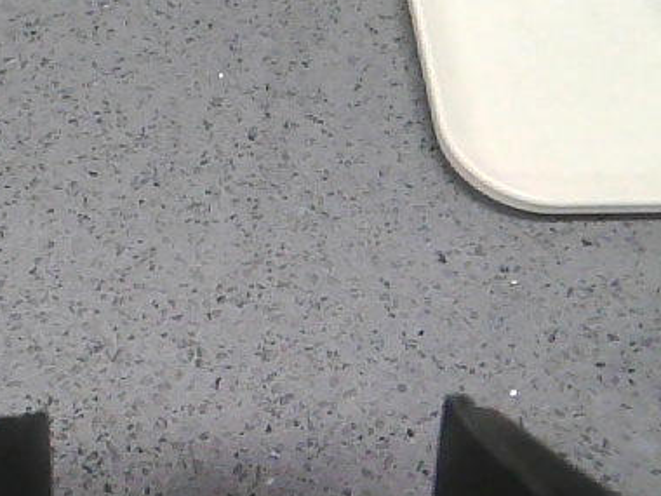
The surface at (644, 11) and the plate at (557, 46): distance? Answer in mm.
43

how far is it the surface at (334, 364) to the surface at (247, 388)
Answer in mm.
27

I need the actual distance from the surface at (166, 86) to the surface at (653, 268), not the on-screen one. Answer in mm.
172

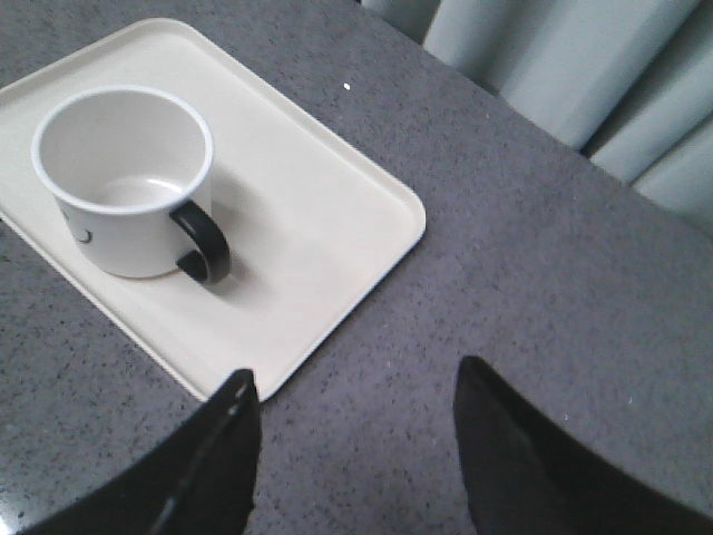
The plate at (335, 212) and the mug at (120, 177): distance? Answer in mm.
153

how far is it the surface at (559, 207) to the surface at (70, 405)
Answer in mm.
386

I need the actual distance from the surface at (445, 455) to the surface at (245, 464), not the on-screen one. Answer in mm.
263

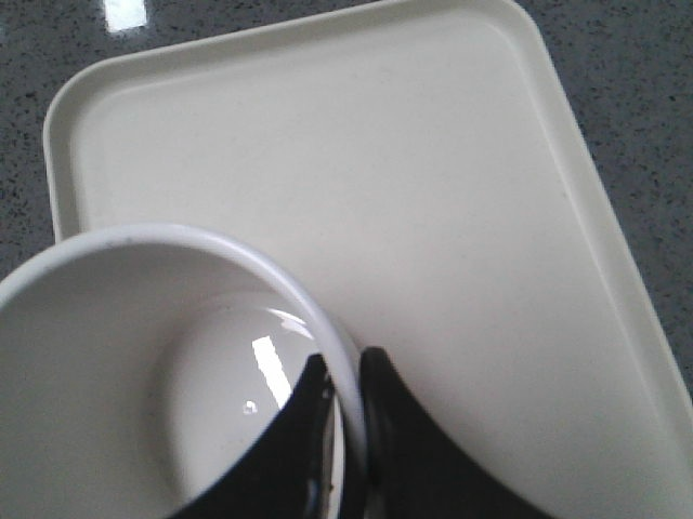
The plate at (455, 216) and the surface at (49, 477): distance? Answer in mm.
167

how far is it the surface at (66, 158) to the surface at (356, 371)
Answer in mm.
178

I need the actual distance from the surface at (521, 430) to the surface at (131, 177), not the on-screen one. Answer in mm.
188

